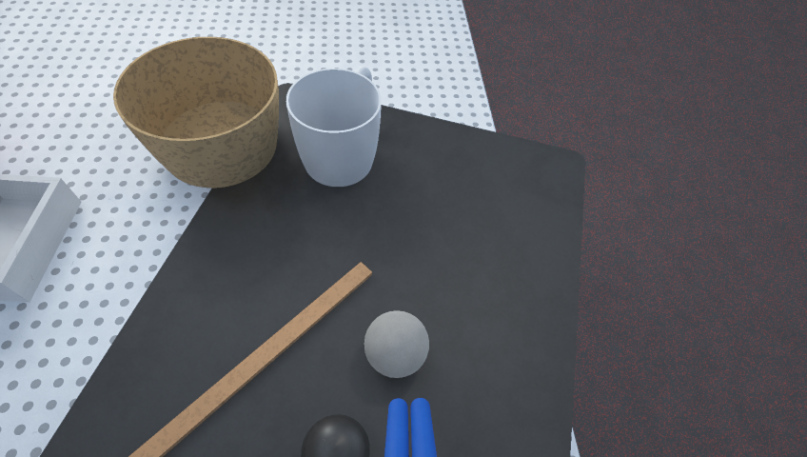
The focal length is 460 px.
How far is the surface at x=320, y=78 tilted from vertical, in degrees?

Roughly 0 deg

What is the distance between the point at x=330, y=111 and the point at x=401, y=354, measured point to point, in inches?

Roughly 9.0 in

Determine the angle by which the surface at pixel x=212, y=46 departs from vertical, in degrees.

Roughly 5 deg

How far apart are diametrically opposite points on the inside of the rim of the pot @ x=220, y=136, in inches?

Roughly 4.6 in

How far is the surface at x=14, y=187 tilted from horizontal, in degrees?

Roughly 90 deg

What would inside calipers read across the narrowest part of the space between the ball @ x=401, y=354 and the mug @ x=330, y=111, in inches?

Roughly 5.0 in

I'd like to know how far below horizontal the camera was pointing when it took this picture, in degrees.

Roughly 57 deg

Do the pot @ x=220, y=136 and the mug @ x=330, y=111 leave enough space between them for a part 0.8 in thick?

No

